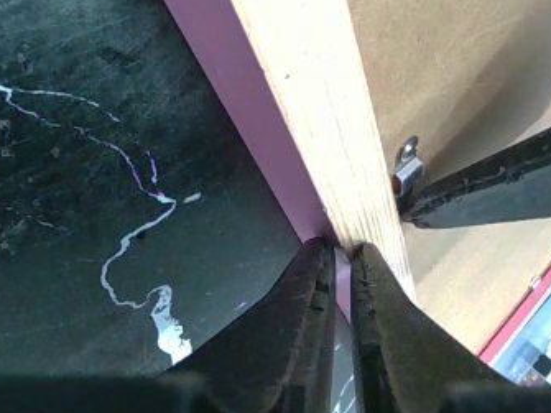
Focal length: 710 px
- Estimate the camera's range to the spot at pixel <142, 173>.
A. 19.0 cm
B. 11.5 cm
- B
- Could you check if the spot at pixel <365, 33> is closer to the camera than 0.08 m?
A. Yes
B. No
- B
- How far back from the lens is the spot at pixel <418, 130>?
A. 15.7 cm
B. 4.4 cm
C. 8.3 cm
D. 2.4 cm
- A
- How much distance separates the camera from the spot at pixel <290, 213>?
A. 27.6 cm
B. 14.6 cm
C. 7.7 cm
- B
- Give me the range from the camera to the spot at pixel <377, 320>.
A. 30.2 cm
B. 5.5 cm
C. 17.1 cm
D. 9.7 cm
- D
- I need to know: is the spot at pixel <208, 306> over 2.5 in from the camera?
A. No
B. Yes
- B
